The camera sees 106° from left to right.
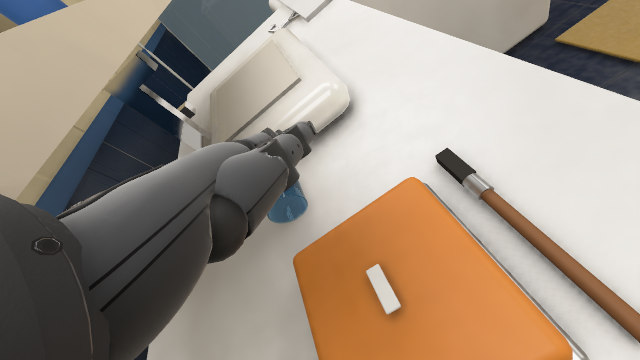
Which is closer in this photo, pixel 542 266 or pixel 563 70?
pixel 542 266

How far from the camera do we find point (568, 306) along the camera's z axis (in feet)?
0.813

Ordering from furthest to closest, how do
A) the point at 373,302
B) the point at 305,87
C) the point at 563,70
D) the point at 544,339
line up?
the point at 563,70
the point at 305,87
the point at 373,302
the point at 544,339

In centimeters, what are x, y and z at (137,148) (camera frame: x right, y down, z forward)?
(-85.6, -14.8, 114.7)

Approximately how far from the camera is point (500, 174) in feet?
1.124

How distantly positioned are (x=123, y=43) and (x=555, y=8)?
7.036 feet

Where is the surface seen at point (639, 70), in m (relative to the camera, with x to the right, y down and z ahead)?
(1.375, -0.471, 1.053)

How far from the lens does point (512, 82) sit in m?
0.402

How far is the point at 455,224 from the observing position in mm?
269

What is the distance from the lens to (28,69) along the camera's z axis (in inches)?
5.74

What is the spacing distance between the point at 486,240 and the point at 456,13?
4.331 ft

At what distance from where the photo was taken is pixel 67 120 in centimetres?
14.6

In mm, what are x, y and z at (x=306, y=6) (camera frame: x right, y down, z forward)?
(-60, -775, 1093)

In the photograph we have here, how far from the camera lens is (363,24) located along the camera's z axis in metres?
0.770

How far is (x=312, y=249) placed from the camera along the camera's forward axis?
1.152ft

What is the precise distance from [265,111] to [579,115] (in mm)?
582

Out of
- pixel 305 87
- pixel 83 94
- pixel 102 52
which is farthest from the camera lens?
pixel 305 87

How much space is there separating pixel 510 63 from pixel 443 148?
192mm

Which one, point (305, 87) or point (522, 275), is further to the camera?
point (305, 87)

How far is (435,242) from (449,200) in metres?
0.121

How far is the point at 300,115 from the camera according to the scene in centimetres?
55.5

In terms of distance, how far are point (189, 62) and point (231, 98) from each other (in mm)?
2150

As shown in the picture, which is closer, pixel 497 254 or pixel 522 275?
pixel 522 275
